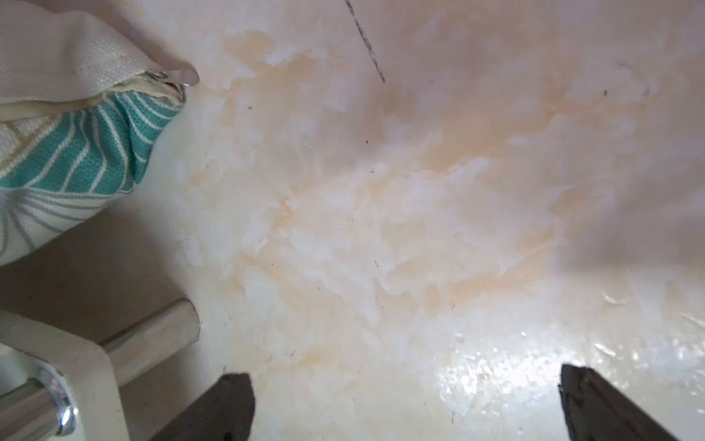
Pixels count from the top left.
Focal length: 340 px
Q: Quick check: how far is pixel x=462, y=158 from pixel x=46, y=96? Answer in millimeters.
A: 177 mm.
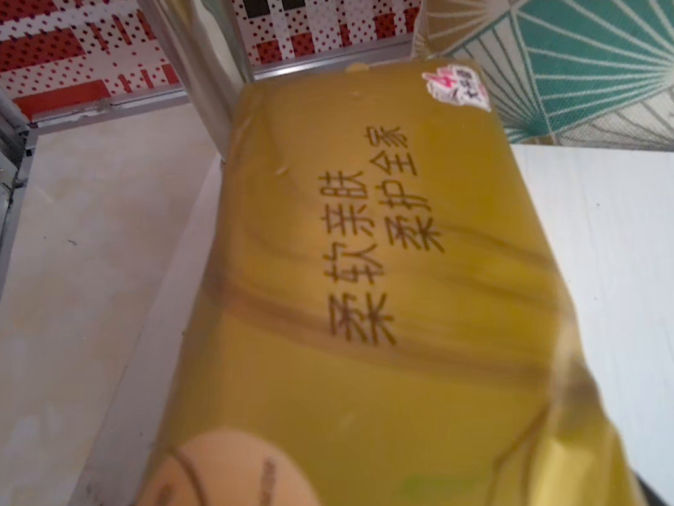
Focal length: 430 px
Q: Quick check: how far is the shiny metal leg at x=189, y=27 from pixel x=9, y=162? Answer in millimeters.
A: 287 mm.
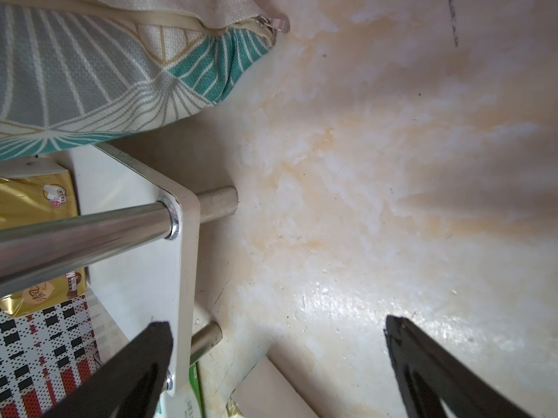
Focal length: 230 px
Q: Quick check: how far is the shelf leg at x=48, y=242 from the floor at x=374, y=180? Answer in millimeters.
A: 186 mm.
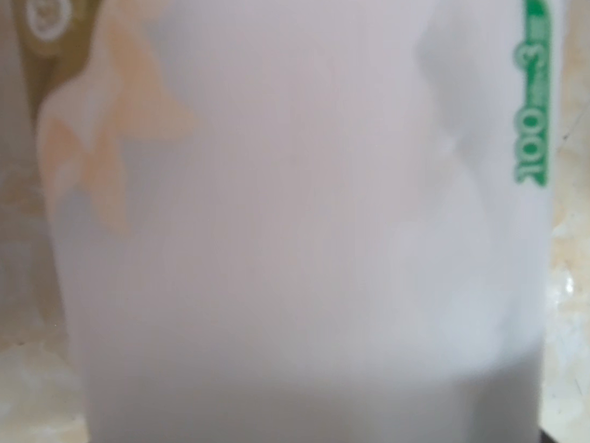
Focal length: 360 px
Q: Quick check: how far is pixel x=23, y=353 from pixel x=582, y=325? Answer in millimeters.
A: 183 mm.
